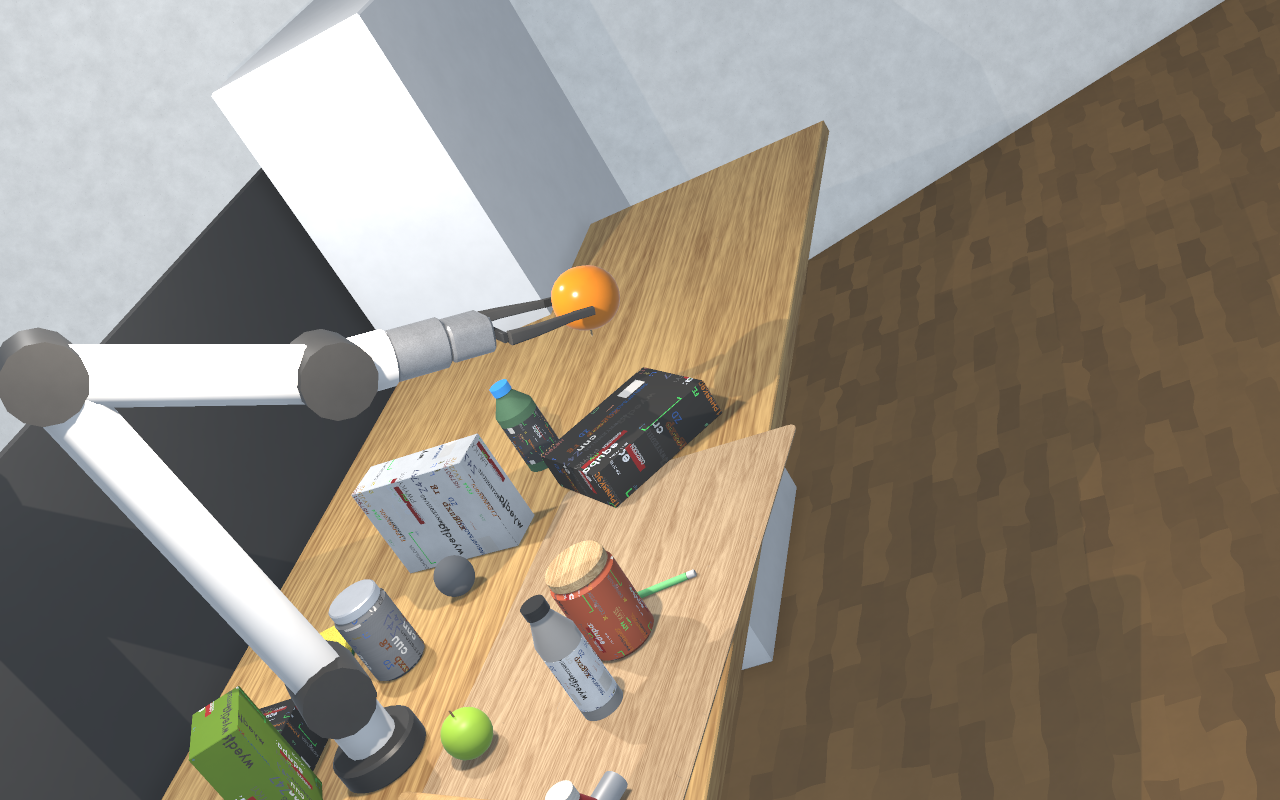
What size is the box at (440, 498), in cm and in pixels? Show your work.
Actual size: about 16.1 cm
Endpoints: (425, 450), (458, 555)
Size in pixels = sqrt((458 - 425)^2 + (555 - 450)^2) = 110 px
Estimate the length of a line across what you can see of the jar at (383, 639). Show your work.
Actual size: about 13.4 cm
Endpoints: (345, 590), (408, 671)
Size in pixels = sqrt((408 - 345)^2 + (671 - 590)^2) = 103 px
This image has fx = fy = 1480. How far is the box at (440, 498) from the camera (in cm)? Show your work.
Depth = focal length * actual size / size in pixels = 1480 * 16.1 / 110 = 216.6 cm
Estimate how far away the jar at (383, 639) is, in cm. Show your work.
Depth = focal length * actual size / size in pixels = 1480 * 13.4 / 103 = 192.5 cm
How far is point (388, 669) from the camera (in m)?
1.932
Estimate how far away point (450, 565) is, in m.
2.013
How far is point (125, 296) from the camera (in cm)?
430.2
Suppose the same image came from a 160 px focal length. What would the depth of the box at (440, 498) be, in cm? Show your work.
Depth = focal length * actual size / size in pixels = 160 * 16.1 / 110 = 23.4 cm
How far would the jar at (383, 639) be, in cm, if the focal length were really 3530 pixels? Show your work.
Depth = focal length * actual size / size in pixels = 3530 * 13.4 / 103 = 459.2 cm
